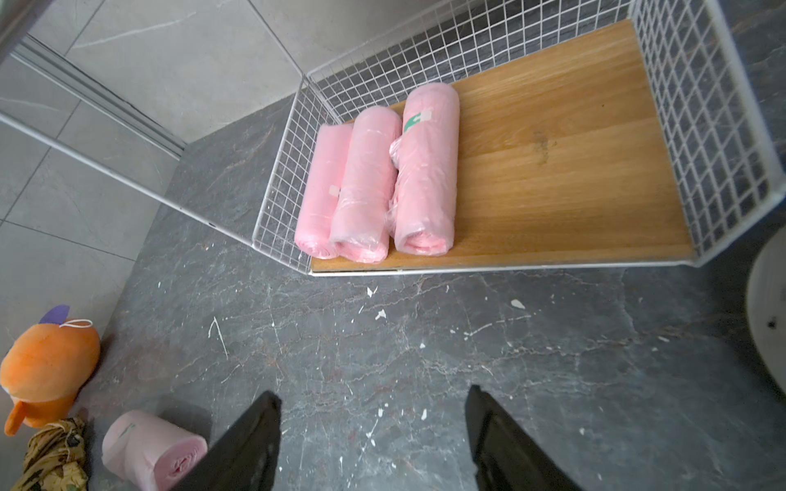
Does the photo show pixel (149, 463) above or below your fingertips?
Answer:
Pixel (149, 463) appears below the fingertips in the photo.
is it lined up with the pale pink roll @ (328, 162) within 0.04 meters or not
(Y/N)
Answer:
N
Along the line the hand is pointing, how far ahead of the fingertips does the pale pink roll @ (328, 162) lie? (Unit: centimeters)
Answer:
Still 22.1 centimeters.
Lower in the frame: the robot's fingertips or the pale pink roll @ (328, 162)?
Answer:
The robot's fingertips are lower in the frame.
